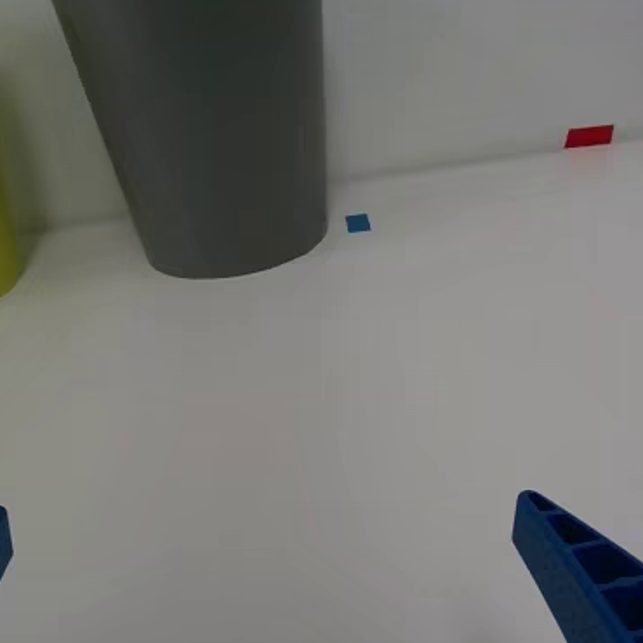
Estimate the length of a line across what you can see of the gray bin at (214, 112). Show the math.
Real size ≈ 16.7 cm
Edges: (98, 126), (323, 90)
Size in the image = √((323 − 98)² + (126 − 90)²) = 228 px
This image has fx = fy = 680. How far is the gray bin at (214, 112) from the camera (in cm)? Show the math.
Depth = focal length × real size / size in the image = 680 × 16.7 / 228 = 49.8 cm
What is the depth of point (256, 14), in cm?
43.4
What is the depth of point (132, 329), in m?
0.474
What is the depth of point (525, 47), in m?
0.613
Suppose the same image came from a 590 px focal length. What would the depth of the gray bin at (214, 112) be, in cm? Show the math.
Depth = focal length × real size / size in the image = 590 × 16.7 / 228 = 43.2 cm
